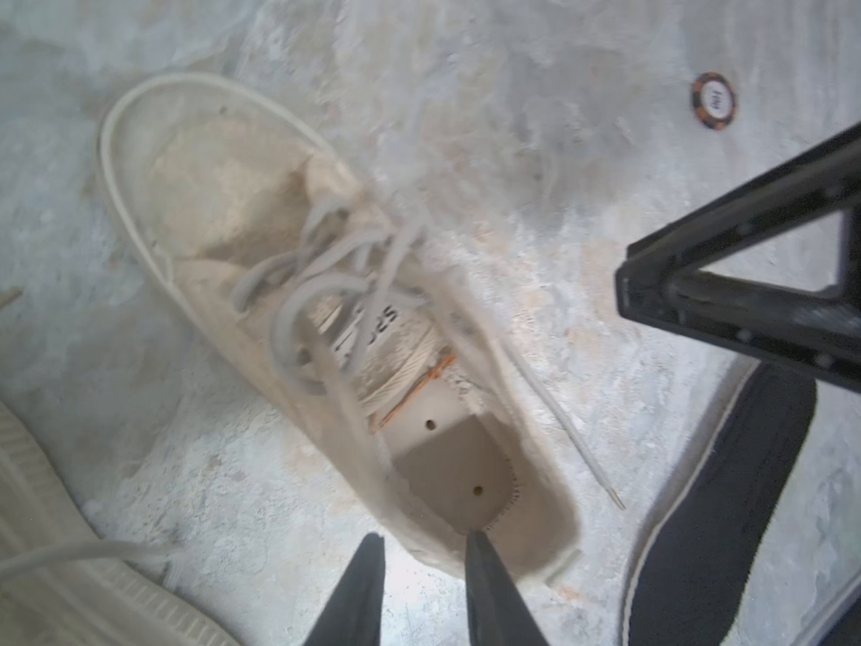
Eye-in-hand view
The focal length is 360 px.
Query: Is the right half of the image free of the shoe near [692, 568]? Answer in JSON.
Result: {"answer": "no"}
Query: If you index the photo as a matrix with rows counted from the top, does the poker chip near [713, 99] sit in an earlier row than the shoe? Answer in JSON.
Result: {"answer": "yes"}
